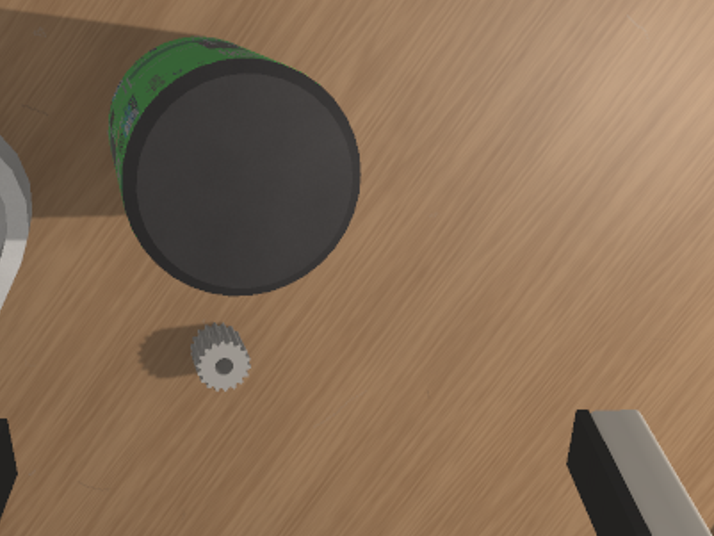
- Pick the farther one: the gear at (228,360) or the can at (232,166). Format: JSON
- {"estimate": "gear"}
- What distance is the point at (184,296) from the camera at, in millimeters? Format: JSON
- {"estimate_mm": 385}
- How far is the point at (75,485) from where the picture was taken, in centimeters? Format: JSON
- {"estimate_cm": 39.7}
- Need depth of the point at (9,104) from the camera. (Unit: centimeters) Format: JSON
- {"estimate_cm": 34.0}
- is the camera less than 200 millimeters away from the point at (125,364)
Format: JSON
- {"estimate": false}
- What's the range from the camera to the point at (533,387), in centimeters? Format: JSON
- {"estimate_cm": 45.5}
